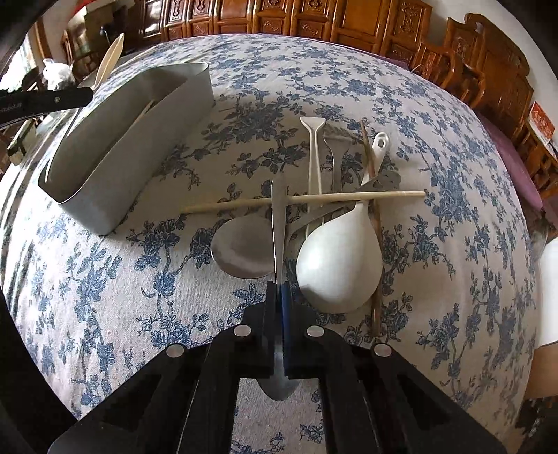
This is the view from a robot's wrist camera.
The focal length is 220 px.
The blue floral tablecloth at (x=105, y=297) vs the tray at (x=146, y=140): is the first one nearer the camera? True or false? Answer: true
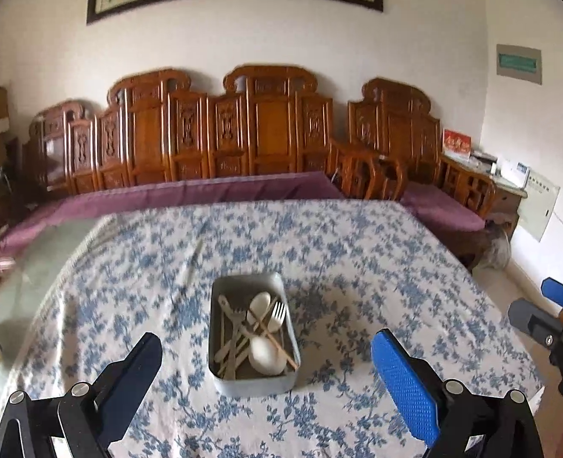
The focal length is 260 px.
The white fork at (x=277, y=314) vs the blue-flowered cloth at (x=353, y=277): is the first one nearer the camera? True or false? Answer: true
